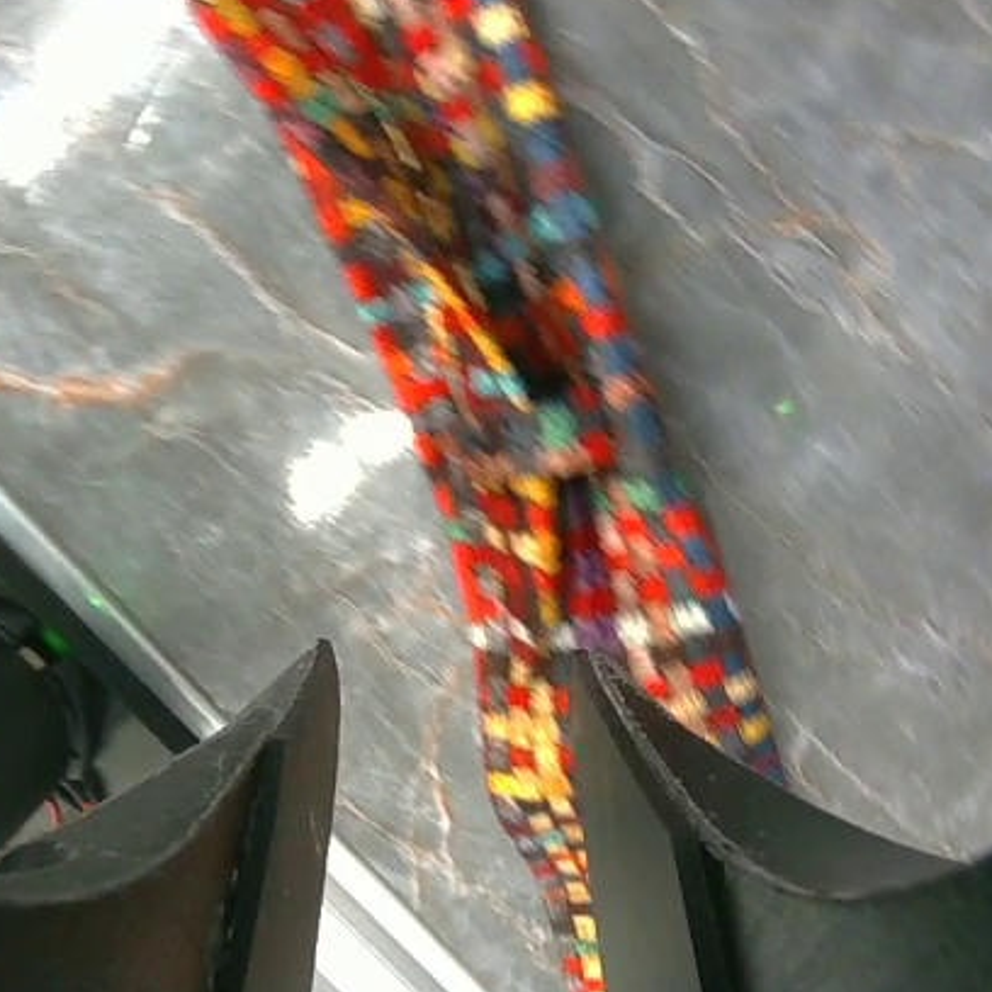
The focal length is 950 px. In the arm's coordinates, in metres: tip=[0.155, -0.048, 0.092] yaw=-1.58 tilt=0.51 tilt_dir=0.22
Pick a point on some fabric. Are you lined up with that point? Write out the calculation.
Fabric: pixel (399, 76)
Going straight down, the gripper lands at: (495, 537)
Offset right in the picture ≈ -0.021 m
Offset up in the picture ≈ 0.094 m
Picture right, in the arm's axes = (cos(yaw), sin(yaw)) = (cos(-1.58), sin(-1.58)) = (-0.009, -1.000)
Picture up, in the arm's axes = (-sin(yaw), cos(yaw)) = (1.000, -0.009)
Move = offset right × picture right + offset up × picture up = -0.021 × (-0.009, -1.000) + 0.094 × (1.000, -0.009) = (0.094, 0.020) m
Goal = tip + move = (0.155, -0.048) + (0.094, 0.020) = (0.249, -0.028) m
Distance to move = √(0.094² + 0.020²) = 0.096 m
Lined up (within 0.02 m)? 0.096 ≥ 0.02, so no
